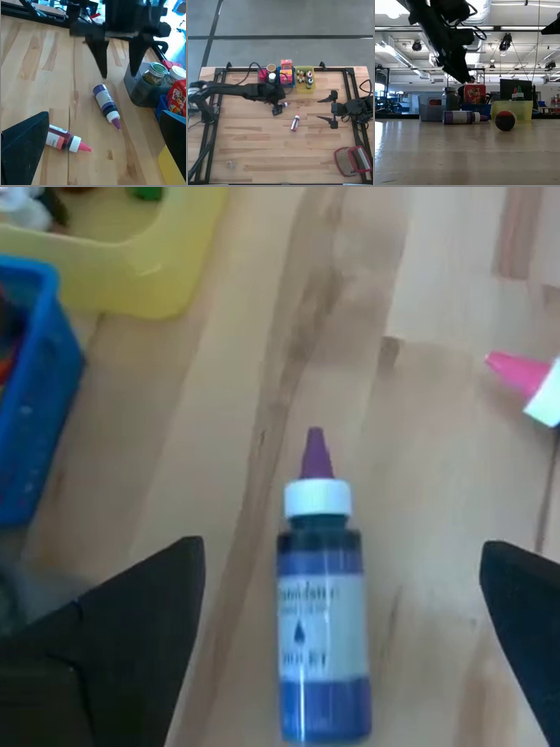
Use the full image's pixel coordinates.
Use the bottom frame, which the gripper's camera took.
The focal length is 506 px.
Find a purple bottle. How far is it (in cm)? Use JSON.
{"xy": [315, 607], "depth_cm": 18.3}
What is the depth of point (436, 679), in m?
0.20
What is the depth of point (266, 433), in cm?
23.8
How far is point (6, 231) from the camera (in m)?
0.20
